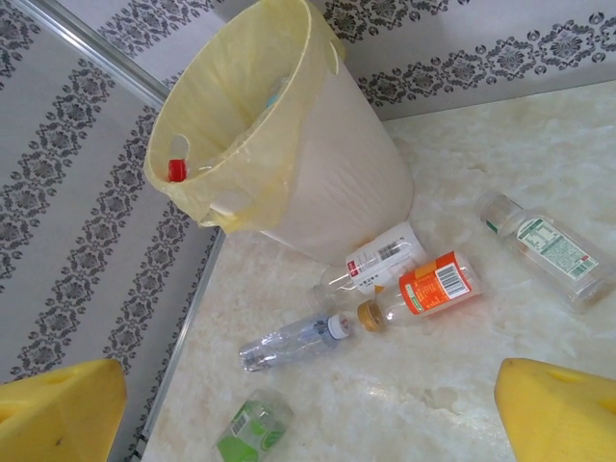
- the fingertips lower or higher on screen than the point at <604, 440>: higher
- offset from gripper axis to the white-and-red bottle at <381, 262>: right by 4 inches, then down by 7 inches
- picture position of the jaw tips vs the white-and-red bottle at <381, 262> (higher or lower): lower
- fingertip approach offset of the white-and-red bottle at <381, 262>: 14 inches
